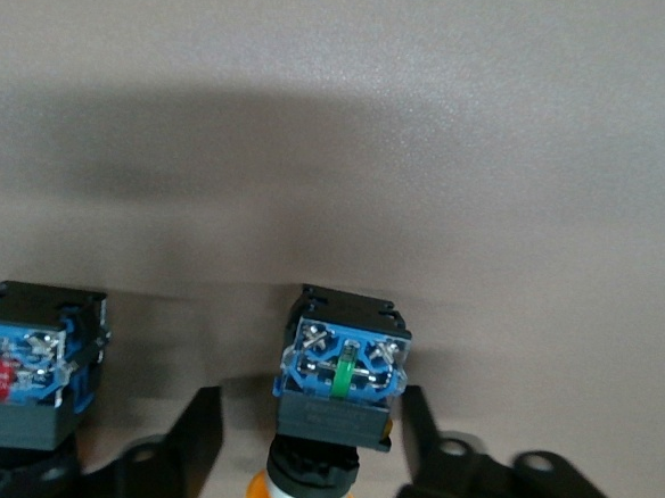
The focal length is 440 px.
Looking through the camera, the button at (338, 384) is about 5.1 inches away.
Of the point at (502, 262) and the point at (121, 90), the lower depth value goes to the point at (121, 90).
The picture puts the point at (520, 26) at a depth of 5.1 inches.
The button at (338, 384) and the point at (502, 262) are 2.8 inches apart.
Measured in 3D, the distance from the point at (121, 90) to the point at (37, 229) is 2.1 inches.
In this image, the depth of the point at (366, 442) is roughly 5.3 inches.
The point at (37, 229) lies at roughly 5.5 inches from the camera.
